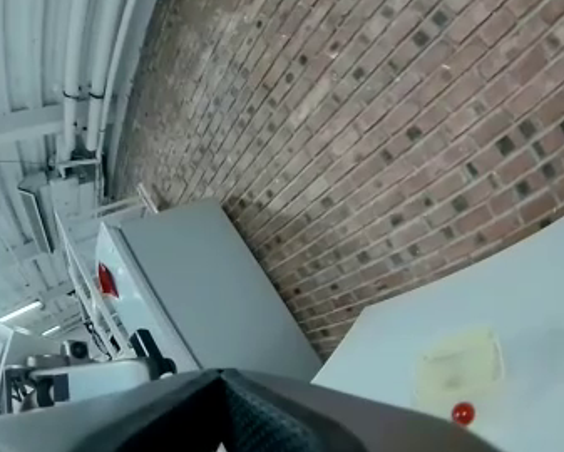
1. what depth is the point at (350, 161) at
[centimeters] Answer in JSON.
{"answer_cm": 83.4}
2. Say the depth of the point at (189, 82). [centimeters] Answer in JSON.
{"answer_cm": 110.5}
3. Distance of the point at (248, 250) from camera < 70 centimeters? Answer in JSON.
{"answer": false}
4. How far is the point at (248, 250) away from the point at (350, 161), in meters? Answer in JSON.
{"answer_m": 0.576}
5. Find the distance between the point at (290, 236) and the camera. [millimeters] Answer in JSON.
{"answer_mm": 1068}
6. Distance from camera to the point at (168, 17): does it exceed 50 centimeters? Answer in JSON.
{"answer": true}
